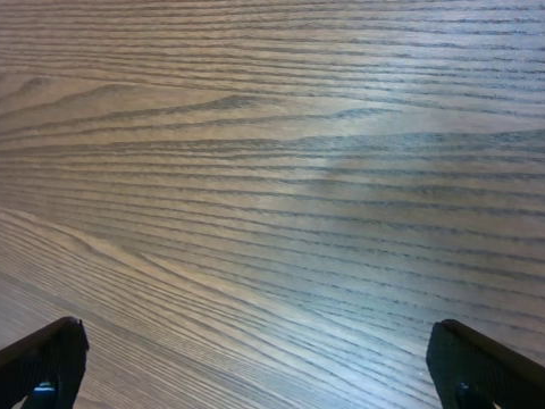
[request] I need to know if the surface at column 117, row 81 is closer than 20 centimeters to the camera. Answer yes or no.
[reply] No.
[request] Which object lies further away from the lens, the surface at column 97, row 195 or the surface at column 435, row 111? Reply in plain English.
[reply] The surface at column 97, row 195 sits farther back.
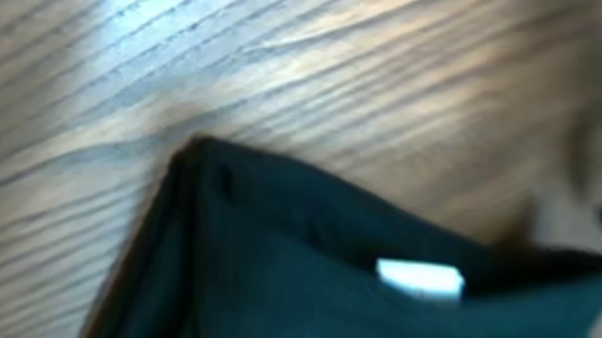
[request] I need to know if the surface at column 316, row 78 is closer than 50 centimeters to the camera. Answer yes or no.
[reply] Yes.
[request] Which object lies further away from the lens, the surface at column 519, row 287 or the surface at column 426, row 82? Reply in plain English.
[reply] The surface at column 519, row 287 sits farther back.
